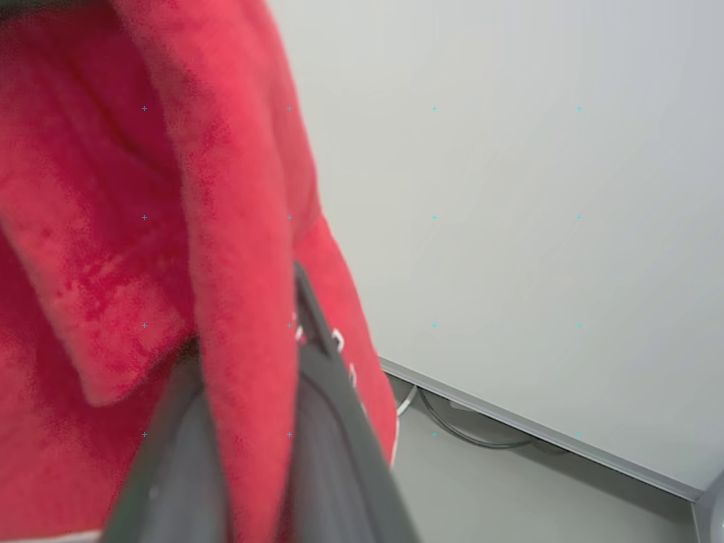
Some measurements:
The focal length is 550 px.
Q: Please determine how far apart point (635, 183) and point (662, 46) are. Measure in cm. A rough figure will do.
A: 11
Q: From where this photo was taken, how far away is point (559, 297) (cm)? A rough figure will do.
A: 58
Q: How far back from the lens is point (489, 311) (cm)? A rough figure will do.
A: 62
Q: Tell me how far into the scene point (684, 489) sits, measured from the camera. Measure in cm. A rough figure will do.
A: 65
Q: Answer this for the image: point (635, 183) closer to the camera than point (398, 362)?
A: yep
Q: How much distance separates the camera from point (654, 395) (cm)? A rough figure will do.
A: 60
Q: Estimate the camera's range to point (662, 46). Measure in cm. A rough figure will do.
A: 45
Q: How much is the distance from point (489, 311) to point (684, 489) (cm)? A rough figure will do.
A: 29
